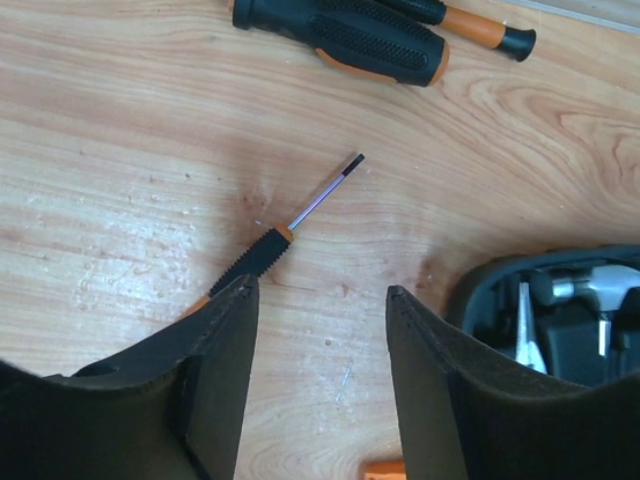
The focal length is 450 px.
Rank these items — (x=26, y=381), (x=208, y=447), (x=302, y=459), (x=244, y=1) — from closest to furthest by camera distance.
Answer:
1. (x=26, y=381)
2. (x=208, y=447)
3. (x=244, y=1)
4. (x=302, y=459)

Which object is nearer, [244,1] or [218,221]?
[244,1]

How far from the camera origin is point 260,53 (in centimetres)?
20.6

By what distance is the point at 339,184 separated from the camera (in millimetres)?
220

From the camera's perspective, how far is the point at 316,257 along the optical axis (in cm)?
22.0

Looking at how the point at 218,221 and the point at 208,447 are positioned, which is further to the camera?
the point at 218,221

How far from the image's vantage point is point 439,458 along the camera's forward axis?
7.8 centimetres

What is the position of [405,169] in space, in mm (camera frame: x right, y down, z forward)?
(43, -35, 226)

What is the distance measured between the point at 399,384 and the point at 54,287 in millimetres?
160

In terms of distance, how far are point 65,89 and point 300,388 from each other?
0.173 metres

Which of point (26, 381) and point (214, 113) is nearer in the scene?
point (26, 381)

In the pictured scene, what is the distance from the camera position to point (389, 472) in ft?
0.767

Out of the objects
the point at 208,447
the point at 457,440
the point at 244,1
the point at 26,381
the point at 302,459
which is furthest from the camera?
the point at 302,459

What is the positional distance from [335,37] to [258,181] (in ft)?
0.233

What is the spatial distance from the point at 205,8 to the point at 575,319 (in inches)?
8.91

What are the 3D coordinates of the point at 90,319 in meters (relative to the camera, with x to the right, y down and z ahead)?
(-0.103, 0.036, 0.202)

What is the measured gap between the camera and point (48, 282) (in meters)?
0.197

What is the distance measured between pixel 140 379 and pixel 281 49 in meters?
0.178

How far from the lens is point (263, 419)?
222mm

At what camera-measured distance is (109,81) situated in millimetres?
195

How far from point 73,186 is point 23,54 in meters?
0.057

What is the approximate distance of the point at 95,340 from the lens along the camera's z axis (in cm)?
20.3

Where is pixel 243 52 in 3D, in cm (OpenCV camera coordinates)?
(-3.5, -8.5, 20.5)
